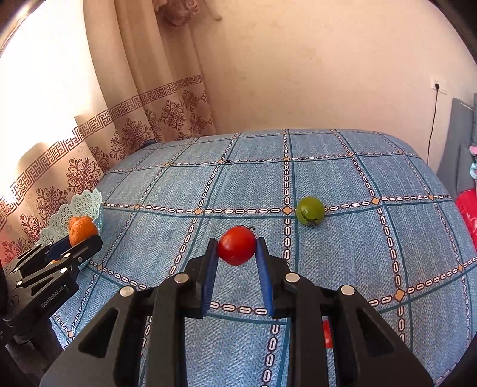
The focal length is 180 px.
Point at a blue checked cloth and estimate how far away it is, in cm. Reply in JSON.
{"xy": [358, 253], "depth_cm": 15.7}
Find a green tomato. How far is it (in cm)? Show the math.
Pixel: (310, 211)
Edges: (309, 196), (309, 226)
Apparent span = 226 − 196 = 30 px
Actual span ≈ 3.4 cm
Depth = focal length × actual span / apparent span = 180 × 3.4 / 30 = 20.4 cm
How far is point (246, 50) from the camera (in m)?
0.751
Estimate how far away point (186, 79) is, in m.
0.858
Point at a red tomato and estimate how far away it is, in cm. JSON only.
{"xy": [237, 246], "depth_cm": 10.9}
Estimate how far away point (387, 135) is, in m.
0.324
